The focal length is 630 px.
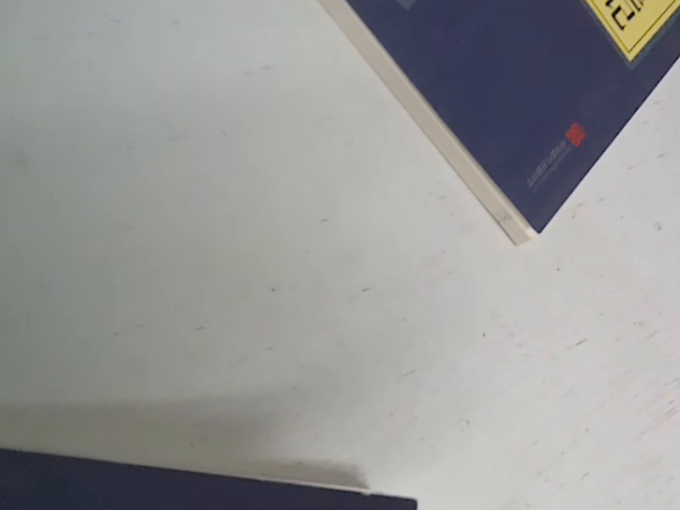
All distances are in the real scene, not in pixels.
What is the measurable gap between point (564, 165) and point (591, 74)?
36mm

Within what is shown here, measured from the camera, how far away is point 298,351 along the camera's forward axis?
0.17 m

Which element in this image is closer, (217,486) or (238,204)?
(217,486)

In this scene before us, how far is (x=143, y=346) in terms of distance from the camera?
158 millimetres

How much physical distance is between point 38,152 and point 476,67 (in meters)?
0.12

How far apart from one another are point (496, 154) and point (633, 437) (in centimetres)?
9.9

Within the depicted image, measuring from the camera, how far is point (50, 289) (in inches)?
6.14

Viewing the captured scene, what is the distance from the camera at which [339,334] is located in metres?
0.17

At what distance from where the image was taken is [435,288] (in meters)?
0.18

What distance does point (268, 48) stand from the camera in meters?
0.19

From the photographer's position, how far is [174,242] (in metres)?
0.17

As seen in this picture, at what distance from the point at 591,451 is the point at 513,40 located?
0.414ft

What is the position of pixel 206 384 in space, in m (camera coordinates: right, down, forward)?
(-0.029, 0.029, 0.160)

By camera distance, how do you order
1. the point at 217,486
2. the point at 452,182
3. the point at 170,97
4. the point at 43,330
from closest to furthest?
1. the point at 217,486
2. the point at 43,330
3. the point at 170,97
4. the point at 452,182

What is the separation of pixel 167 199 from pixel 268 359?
4.2cm

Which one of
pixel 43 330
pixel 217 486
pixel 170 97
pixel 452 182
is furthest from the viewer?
pixel 452 182

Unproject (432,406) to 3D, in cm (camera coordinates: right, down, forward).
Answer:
(2.6, 4.0, 17.5)

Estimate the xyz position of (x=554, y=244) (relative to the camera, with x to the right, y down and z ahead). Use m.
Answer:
(0.071, -0.004, 0.201)

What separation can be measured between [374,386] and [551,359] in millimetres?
60

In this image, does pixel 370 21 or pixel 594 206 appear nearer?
pixel 370 21

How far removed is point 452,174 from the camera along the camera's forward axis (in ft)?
0.64

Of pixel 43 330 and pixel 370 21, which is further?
pixel 370 21

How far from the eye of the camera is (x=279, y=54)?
0.19 metres
